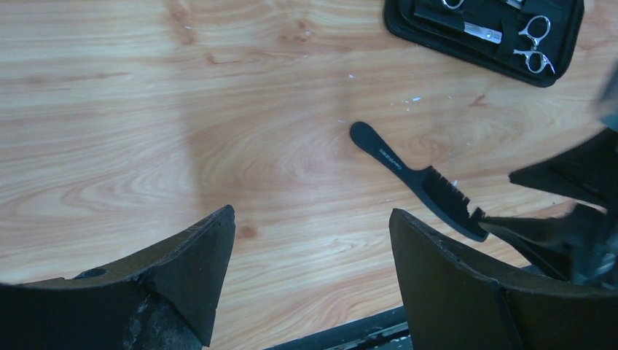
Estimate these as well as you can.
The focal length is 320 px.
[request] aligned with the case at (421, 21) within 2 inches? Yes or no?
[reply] no
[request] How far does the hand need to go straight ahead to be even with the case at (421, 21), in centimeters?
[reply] 20 centimeters
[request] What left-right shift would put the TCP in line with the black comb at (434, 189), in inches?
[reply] 5 inches to the right
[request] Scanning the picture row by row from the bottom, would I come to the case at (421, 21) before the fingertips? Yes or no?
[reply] no
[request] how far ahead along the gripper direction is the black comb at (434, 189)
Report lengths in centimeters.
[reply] 11 centimeters
